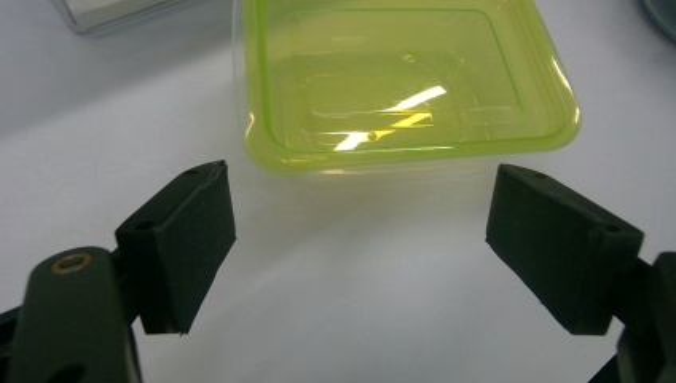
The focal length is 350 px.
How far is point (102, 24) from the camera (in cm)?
19.7
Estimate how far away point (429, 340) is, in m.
0.163
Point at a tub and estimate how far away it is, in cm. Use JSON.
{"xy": [407, 78], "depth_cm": 21.7}
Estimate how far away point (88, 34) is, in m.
0.198
